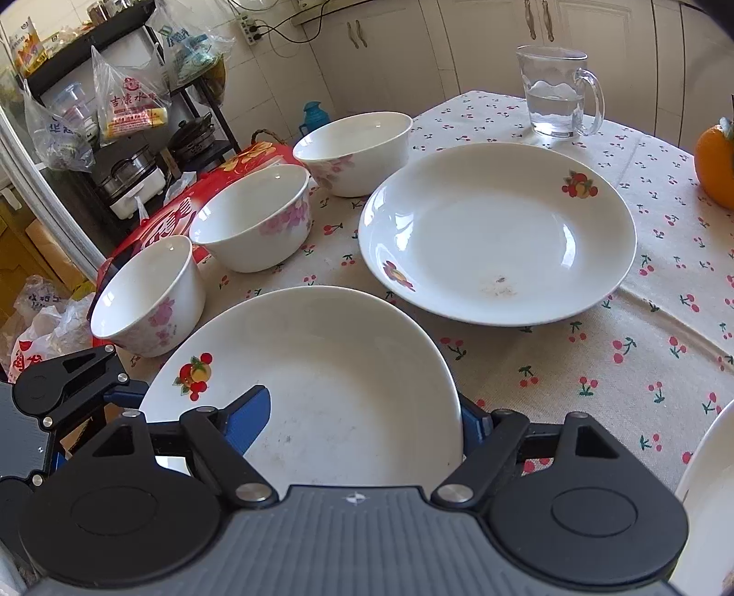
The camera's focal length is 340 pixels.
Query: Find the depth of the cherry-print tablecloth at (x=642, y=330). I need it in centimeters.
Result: 14.3 centimeters
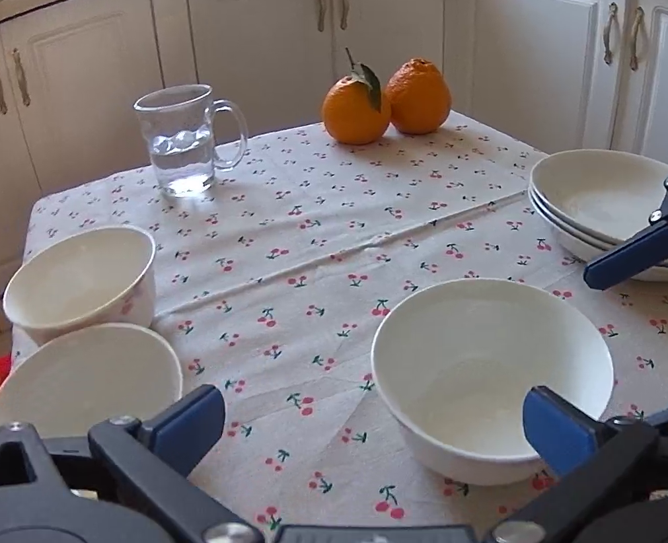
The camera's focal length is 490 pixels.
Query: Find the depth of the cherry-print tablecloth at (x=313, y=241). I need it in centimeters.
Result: 39.4 centimeters
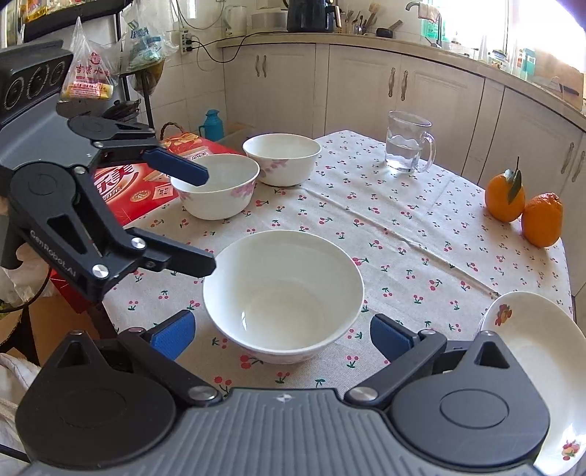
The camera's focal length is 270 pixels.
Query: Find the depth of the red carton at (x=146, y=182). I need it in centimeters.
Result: 46.0 centimeters
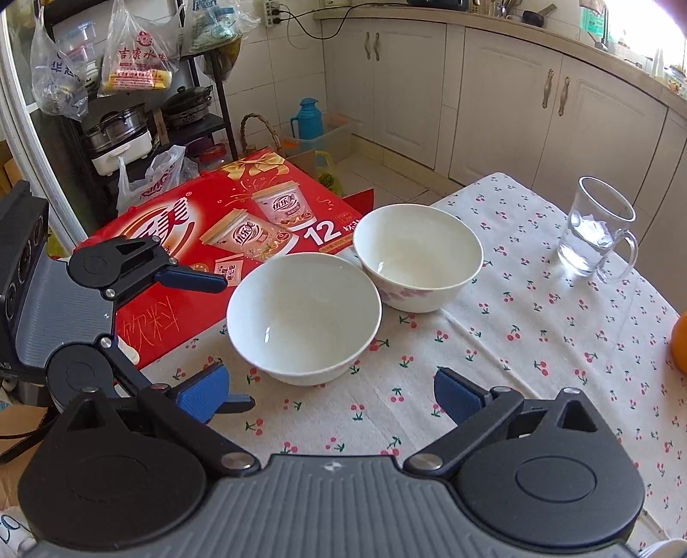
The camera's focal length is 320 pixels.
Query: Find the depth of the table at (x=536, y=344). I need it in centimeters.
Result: 24.7 centimeters
